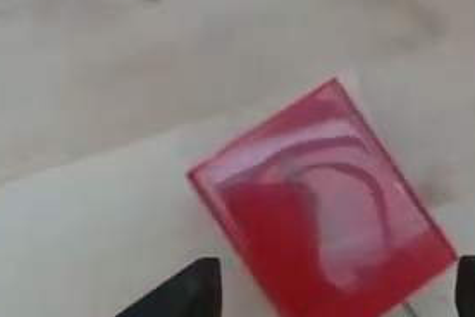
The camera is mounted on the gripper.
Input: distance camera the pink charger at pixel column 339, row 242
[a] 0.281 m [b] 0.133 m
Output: b
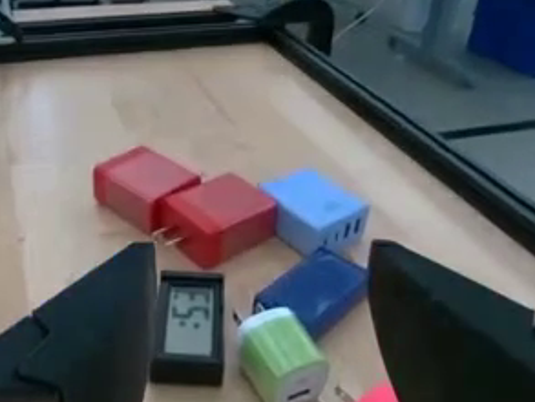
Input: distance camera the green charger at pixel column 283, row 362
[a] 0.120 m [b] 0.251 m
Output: b
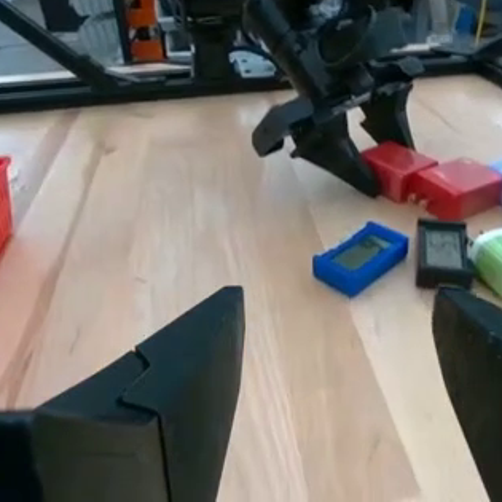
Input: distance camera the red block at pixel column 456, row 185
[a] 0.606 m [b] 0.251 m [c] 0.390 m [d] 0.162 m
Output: c
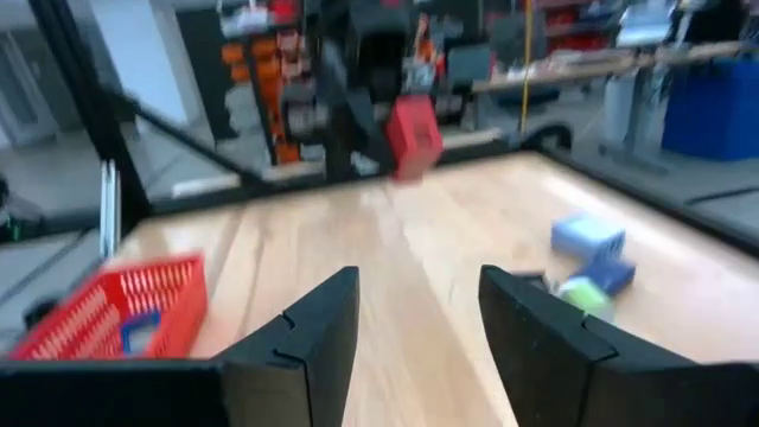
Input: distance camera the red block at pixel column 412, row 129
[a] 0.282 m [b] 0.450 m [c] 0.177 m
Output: a
